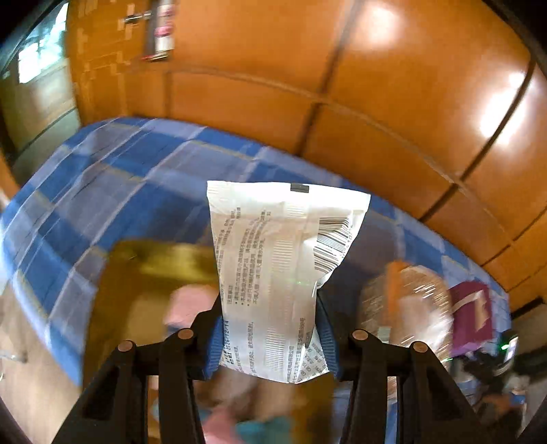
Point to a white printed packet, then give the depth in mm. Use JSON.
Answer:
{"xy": [280, 266], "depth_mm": 100}

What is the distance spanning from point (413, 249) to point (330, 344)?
1.355 feet

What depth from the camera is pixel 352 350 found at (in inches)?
2.70

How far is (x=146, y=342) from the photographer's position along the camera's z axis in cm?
20.2

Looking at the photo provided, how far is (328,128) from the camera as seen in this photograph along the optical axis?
0.386 metres

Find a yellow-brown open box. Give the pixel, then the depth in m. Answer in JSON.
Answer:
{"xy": [150, 283], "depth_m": 0.242}

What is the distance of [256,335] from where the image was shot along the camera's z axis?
0.309 feet

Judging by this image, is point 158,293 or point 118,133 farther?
point 118,133

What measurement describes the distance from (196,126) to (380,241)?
500mm

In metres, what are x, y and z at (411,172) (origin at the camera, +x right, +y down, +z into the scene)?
(0.316, -0.150, 0.383)

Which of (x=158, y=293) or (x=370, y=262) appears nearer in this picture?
(x=158, y=293)

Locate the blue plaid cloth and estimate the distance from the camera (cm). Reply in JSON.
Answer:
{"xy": [103, 191], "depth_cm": 29.9}

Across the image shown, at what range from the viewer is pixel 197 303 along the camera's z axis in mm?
205

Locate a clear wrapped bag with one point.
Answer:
[407, 304]

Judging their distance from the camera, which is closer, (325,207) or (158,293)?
(325,207)

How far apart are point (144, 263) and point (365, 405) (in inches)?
11.37

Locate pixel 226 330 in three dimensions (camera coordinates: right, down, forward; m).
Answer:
(-0.023, 0.045, 0.096)

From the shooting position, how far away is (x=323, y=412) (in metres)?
0.190

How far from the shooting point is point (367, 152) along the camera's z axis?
15.58 inches

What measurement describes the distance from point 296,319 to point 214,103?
1.648 ft

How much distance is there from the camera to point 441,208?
0.407 metres
